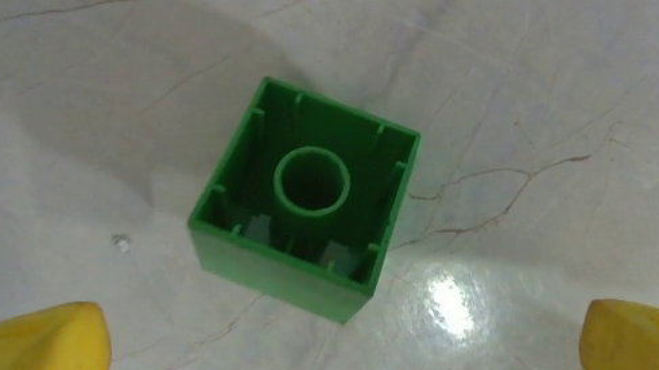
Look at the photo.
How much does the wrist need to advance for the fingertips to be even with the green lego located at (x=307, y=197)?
23 mm
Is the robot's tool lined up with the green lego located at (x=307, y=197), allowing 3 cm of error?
yes
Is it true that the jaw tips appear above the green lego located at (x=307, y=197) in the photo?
no
